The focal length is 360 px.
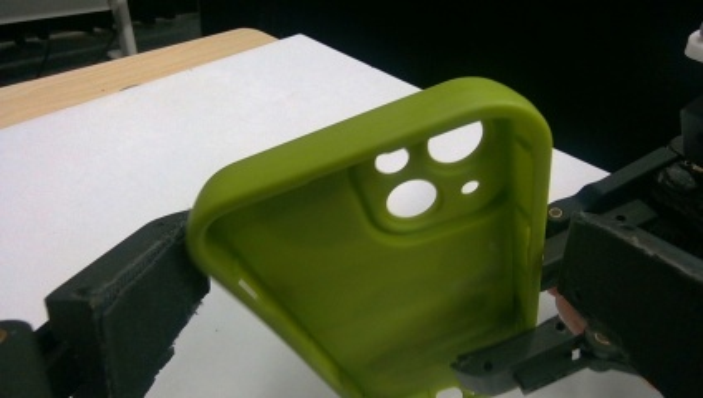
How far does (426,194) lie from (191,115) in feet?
0.755

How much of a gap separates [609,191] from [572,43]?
710 mm

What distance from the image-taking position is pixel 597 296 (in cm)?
7.5

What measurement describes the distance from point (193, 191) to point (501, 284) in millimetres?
230

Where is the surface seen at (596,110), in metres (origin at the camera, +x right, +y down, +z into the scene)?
(0.487, -0.177, 0.711)

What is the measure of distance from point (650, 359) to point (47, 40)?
7.465 ft

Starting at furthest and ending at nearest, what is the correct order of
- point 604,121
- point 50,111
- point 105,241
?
point 604,121, point 50,111, point 105,241

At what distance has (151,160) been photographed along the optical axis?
0.935 feet

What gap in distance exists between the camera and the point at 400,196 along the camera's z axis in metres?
0.312

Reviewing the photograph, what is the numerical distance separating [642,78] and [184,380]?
0.820 m

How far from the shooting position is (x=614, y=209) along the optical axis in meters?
0.140

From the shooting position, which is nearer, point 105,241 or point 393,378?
point 393,378

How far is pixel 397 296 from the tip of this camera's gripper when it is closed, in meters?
0.024

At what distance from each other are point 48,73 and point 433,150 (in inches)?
70.64

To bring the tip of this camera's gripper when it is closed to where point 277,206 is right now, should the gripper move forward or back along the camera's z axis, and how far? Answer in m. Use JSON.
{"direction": "back", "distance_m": 0.034}

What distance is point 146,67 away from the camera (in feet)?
1.390

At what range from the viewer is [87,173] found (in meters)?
0.262

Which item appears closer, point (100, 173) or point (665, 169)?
point (665, 169)

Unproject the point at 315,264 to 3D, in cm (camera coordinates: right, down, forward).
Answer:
(-1.0, 1.9, 10.3)

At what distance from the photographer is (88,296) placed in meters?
0.056

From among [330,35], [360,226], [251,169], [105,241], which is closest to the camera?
[251,169]

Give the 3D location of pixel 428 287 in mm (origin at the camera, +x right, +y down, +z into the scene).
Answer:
(24, 28, 114)

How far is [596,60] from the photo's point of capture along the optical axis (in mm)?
678

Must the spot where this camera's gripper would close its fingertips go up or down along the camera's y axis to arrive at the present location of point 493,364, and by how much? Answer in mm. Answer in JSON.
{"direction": "down", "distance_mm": 46}

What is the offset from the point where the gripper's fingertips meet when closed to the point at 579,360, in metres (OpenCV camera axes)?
(0.065, 0.046, 0.004)

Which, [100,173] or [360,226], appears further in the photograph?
[100,173]

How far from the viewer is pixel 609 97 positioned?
0.687 m
